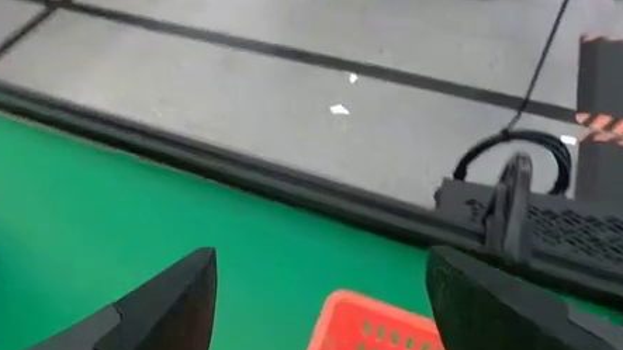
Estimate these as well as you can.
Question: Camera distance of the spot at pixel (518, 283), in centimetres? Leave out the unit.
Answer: 8.5

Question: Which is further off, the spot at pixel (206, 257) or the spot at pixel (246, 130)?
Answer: spot at pixel (246, 130)

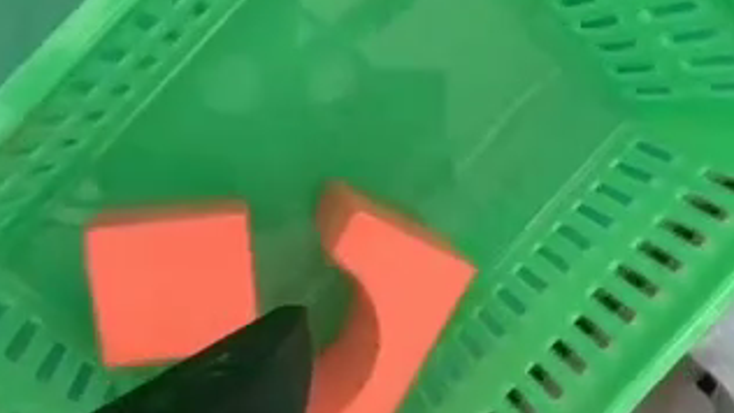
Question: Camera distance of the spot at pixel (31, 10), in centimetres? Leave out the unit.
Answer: 15.4

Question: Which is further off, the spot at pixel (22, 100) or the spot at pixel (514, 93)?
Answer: spot at pixel (514, 93)

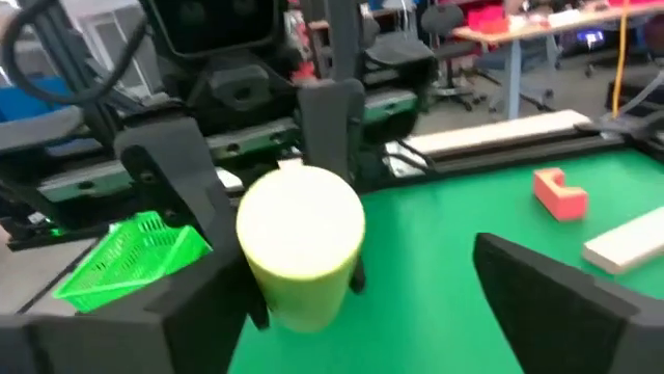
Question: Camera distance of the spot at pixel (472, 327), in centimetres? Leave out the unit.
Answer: 26.9

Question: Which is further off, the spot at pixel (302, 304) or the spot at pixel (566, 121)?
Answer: spot at pixel (566, 121)

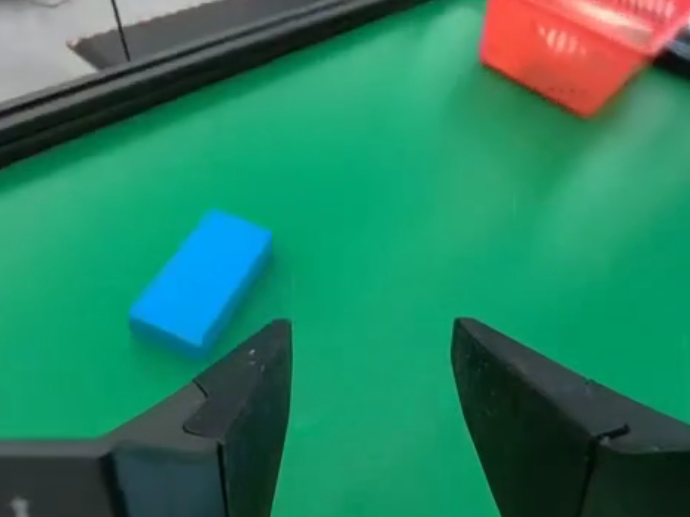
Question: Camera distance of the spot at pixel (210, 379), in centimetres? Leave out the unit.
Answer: 7.4

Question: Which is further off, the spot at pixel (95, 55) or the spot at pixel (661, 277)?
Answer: spot at pixel (95, 55)

